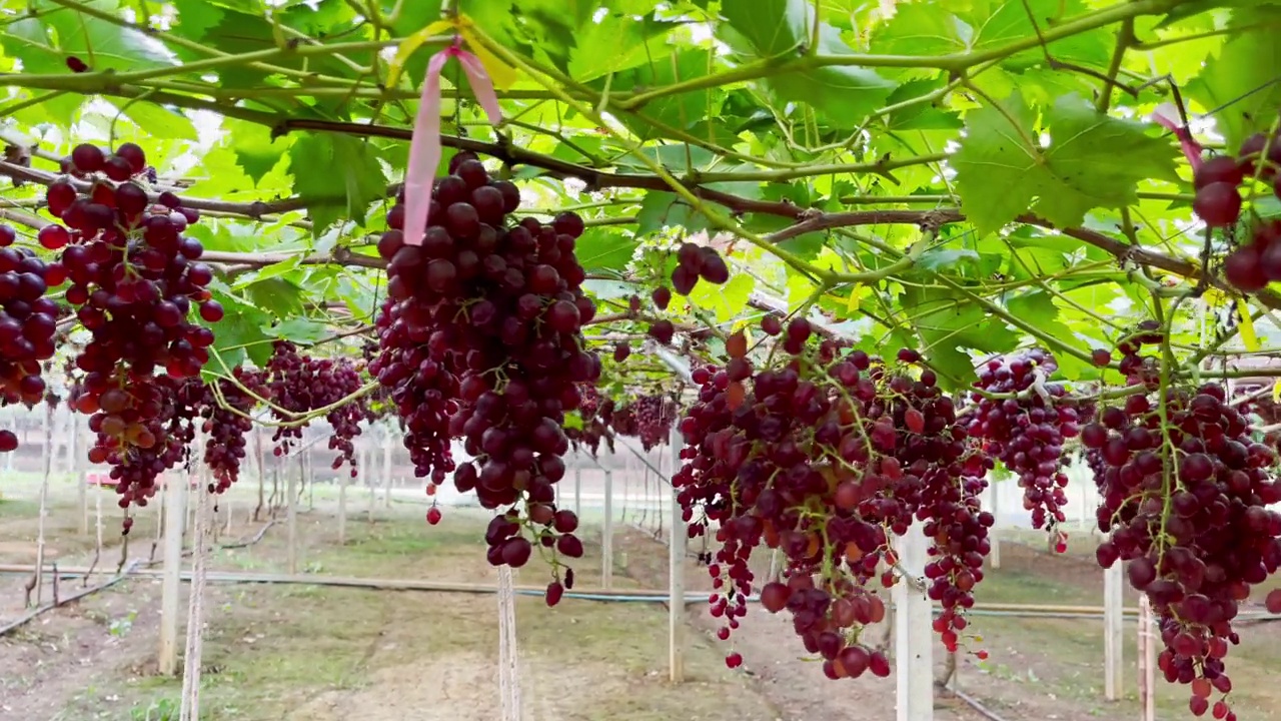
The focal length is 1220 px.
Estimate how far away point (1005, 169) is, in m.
0.82
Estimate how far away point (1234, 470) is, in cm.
90.5
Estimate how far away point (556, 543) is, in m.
0.75
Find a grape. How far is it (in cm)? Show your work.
Position in the image: (489, 352)
Edges: (462, 153), (547, 599)
Span in the image = √((547 - 462)² + (599 - 153)²) = 454 px
Real span ≈ 27.8 cm
Depth = focal length · real span / span in the image = 1220 · 27.8 / 454 = 74.7 cm
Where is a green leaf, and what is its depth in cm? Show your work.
Position in the image: (1053, 169)
Edges: (956, 169), (1174, 154)
Span in the image = √((1174 - 956)² + (169 - 154)²) = 219 px
Real span ≈ 14.3 cm
Depth = focal length · real span / span in the image = 1220 · 14.3 / 219 = 79.7 cm
